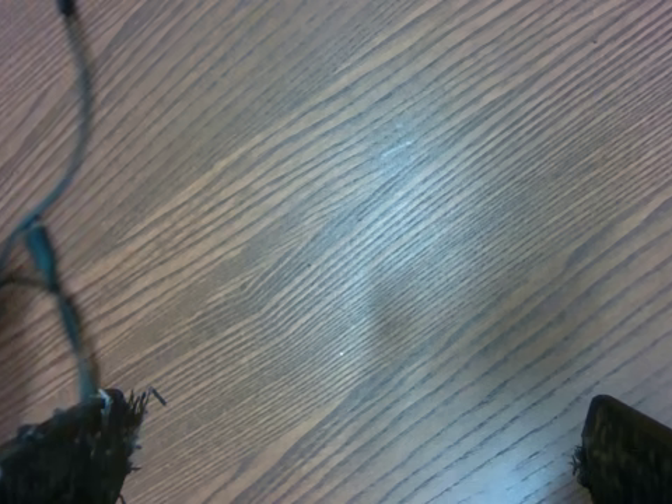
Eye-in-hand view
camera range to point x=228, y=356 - 28.9 centimeters
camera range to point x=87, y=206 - 31.4 centimeters
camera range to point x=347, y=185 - 27.1 centimeters
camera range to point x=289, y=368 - 28.0 centimeters
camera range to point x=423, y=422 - 26.0 centimeters
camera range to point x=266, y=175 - 28.3 centimeters
